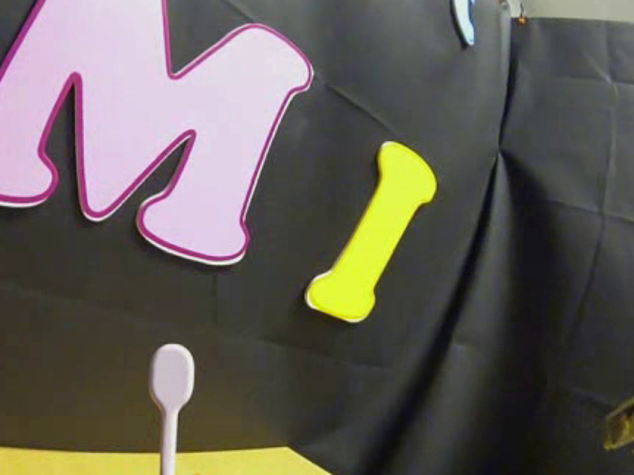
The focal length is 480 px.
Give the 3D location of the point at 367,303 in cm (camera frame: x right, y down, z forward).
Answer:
(8.0, 11.2, 72.1)

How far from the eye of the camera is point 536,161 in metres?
1.005

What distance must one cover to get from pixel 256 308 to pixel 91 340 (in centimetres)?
20.5

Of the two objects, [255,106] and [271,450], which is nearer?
[255,106]

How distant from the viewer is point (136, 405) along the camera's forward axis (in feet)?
1.528

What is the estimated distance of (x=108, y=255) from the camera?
15.62 inches

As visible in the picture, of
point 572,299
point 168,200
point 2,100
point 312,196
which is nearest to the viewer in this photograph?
point 2,100

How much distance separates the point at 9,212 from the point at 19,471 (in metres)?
0.311

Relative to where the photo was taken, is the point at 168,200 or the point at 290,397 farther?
the point at 290,397

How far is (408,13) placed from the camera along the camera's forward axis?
2.295ft

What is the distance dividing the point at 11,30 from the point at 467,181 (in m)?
0.826

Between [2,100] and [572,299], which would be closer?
[2,100]

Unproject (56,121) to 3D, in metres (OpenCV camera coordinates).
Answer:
(-0.204, -0.114, 0.333)

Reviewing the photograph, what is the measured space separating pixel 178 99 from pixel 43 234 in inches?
7.47

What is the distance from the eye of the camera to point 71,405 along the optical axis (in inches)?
16.02

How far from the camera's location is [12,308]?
1.114 feet

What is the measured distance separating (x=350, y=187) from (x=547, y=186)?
596 mm

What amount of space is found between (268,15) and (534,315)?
80.9 cm

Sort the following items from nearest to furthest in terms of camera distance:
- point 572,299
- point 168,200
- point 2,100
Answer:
point 2,100, point 168,200, point 572,299

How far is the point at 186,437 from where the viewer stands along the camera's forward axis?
53.9cm

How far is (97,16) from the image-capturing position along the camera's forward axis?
0.334 metres

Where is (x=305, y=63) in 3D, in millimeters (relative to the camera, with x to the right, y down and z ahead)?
(-2, -233, 532)

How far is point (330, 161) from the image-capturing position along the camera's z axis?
0.593 meters
